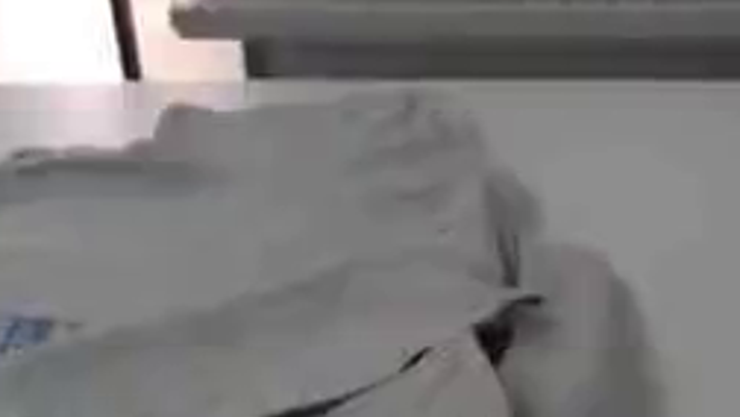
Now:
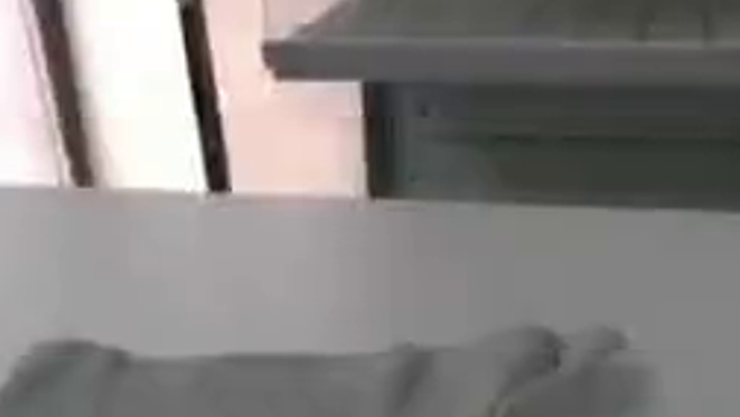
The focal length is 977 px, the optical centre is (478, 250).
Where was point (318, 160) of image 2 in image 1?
hidden
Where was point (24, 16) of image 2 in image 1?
out of view
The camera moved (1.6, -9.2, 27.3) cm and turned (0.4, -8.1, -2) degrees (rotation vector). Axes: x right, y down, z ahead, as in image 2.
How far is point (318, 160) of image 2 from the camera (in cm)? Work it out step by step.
In image 1: hidden, so can't triangulate
Estimated depth ≈ 169.3 cm
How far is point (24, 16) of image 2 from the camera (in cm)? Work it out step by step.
In image 1: out of view, so can't triangulate
Estimated depth ≈ 177.1 cm
